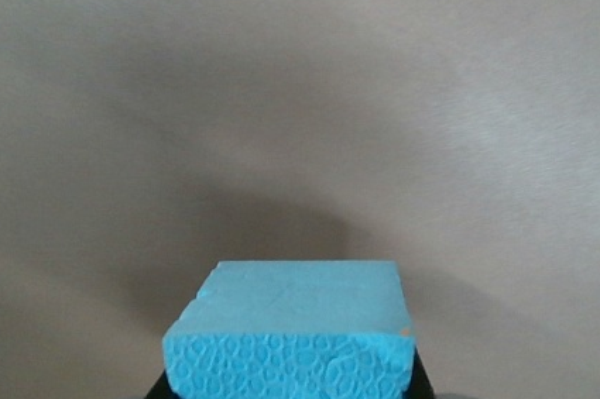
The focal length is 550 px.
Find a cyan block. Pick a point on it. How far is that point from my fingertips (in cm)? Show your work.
Where the fingertips would meet: pixel (299, 363), depth ≈ 16.4 cm
Cyan block: pixel (290, 353), depth ≈ 12.3 cm
Forward = object depth - fingertip depth = 12.3 - 16.4 = -4.1 cm
Right of the fingertips ≈ 0.1 cm
Down from the fingertips ≈ -1.7 cm
Distance = √(forward² + right² + down²) = √((-4.1)² + 0.1² + (-1.7)²) = 4.4 cm
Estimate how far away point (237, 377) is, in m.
0.125
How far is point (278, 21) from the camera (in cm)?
20.8
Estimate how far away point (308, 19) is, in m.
0.207
